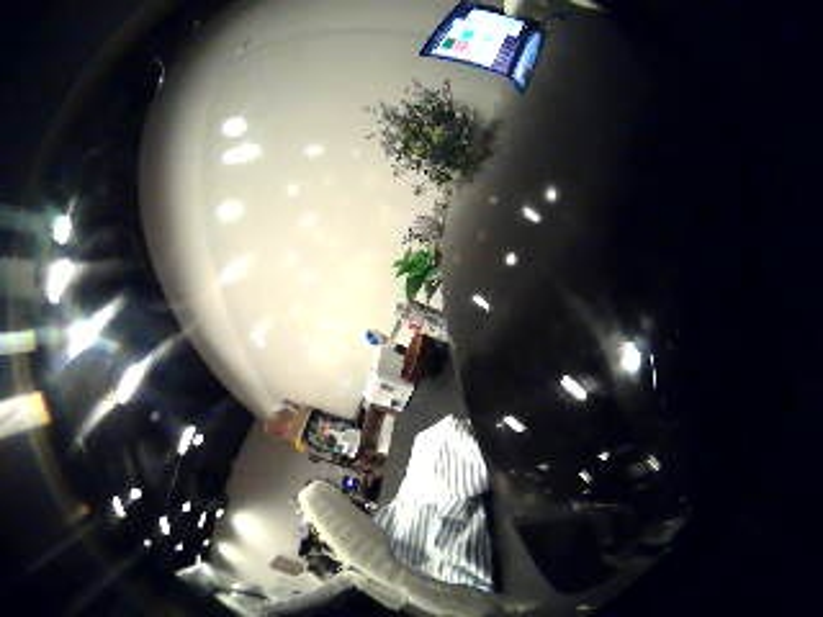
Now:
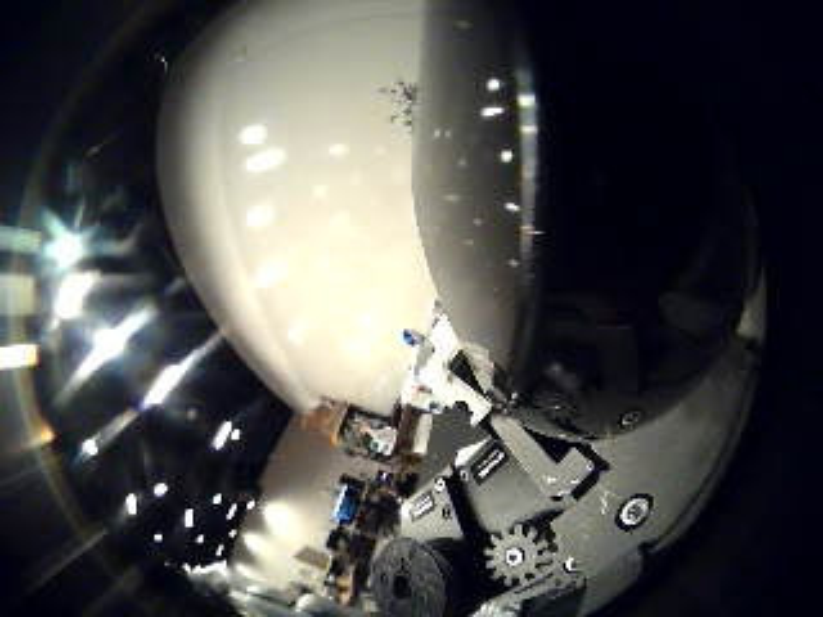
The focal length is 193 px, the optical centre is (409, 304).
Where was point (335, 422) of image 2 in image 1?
[299, 426]
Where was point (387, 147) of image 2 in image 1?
[362, 151]
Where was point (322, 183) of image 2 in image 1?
[296, 184]
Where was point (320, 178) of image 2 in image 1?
[294, 179]
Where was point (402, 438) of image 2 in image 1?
[366, 439]
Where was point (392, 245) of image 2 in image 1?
[358, 248]
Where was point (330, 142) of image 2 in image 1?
[308, 142]
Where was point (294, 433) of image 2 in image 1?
[256, 439]
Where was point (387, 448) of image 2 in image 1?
[351, 450]
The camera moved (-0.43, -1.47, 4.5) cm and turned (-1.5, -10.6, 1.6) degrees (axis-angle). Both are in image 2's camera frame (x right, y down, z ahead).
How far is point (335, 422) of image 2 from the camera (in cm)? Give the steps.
In image 1: (299, 426)
Lens distortion: too large to triangulate
Depth by eye ≈ 201.0 cm
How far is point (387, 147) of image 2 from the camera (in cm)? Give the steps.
In image 1: (362, 151)
Lens distortion: too large to triangulate
Depth by eye ≈ 49.8 cm
